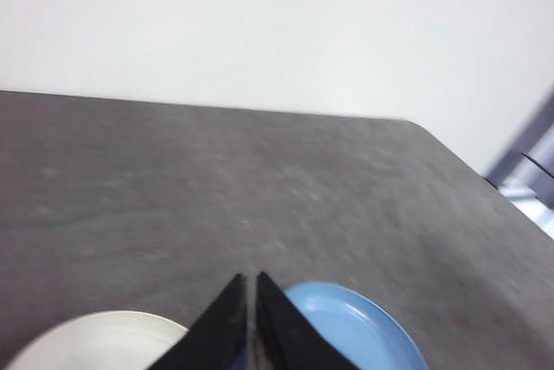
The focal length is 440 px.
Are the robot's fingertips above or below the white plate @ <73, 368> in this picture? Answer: above
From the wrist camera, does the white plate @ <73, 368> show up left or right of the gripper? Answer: left
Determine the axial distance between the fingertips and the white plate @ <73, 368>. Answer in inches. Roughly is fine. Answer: 8
